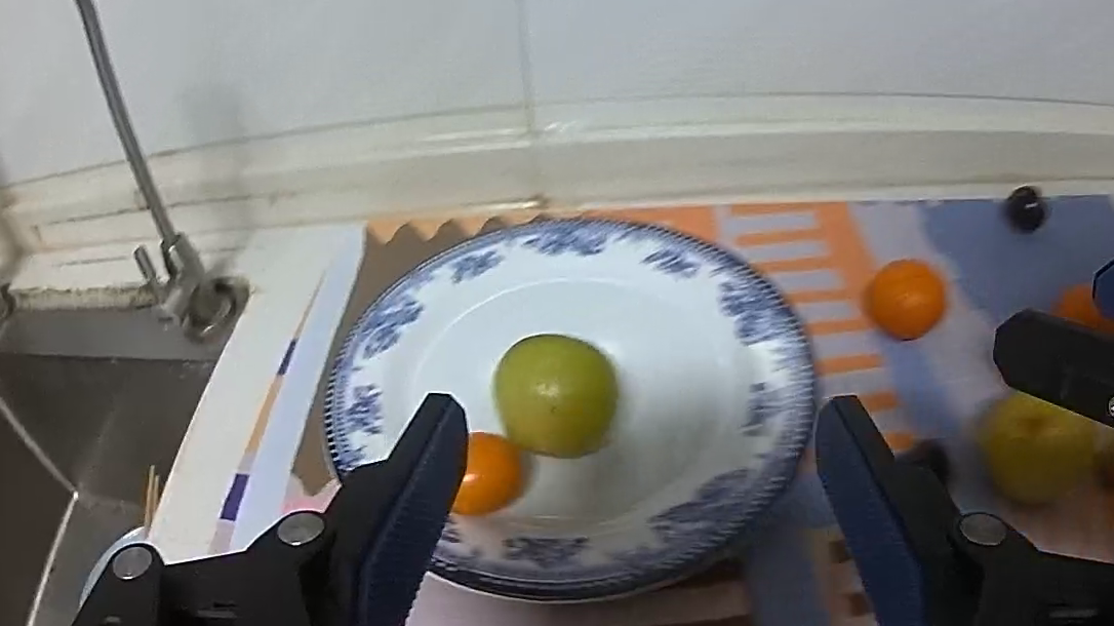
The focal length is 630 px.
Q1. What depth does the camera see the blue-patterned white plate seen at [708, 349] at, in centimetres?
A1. ~28.7cm

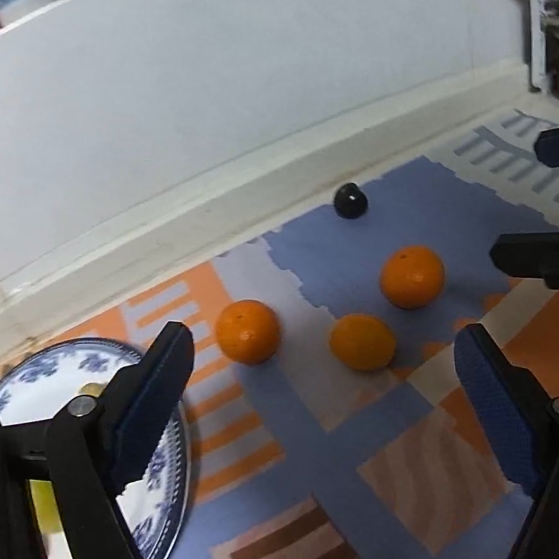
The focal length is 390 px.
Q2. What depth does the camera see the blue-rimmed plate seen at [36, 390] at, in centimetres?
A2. ~21.8cm

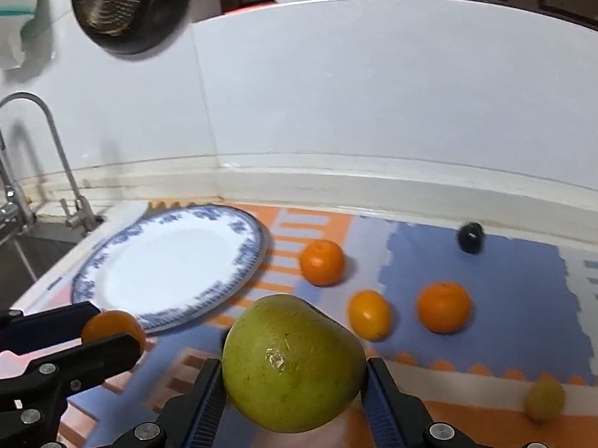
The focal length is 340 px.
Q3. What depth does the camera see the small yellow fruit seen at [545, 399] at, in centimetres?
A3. ~15.7cm

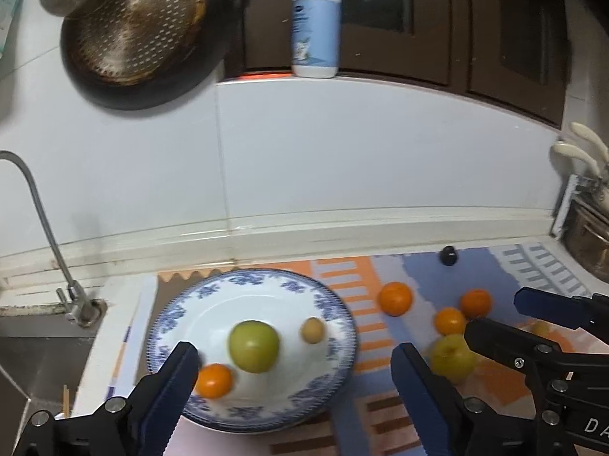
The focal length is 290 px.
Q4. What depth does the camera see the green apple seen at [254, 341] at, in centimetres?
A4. ~24.3cm

